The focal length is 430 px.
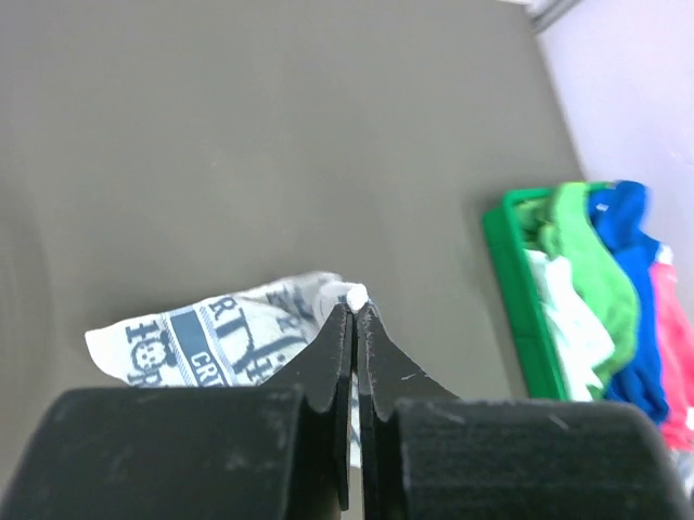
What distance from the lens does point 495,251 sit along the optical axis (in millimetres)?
563

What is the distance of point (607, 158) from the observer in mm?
732

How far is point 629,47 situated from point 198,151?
2.279ft

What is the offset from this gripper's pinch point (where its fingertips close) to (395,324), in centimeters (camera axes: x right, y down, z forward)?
(4.8, 5.4, 33.4)

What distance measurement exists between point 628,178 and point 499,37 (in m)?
0.320

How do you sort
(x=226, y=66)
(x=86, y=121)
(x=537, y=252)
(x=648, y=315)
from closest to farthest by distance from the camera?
(x=86, y=121) → (x=226, y=66) → (x=537, y=252) → (x=648, y=315)

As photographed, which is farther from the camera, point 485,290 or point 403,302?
point 485,290

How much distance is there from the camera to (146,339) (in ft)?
1.122

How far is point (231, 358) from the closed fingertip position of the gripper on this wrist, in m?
0.274

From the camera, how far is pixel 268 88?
0.474 metres

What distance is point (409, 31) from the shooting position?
59.4cm

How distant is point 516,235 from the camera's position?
0.521m

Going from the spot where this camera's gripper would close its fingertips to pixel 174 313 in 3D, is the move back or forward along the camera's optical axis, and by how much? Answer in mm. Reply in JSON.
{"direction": "forward", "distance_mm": 222}

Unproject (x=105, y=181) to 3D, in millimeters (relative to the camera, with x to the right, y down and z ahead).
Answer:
(-224, -72, 380)

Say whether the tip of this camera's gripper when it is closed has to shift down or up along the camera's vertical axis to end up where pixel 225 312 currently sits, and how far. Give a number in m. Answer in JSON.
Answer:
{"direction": "down", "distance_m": 0.029}

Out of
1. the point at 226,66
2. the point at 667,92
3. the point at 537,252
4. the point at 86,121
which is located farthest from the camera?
the point at 667,92

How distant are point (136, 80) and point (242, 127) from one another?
10.8 centimetres

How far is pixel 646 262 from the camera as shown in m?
0.586

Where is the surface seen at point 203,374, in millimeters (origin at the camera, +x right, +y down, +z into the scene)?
(-132, 100, 372)

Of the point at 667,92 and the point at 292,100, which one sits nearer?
the point at 292,100

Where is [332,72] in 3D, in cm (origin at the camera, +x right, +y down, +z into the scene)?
(-2.5, -23.3, 51.9)

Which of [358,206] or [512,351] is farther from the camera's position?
[512,351]

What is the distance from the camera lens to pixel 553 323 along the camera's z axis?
0.502 metres

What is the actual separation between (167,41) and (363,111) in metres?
0.229

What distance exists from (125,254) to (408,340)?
0.305 meters

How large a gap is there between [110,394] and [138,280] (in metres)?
0.382

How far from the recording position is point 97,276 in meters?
0.362
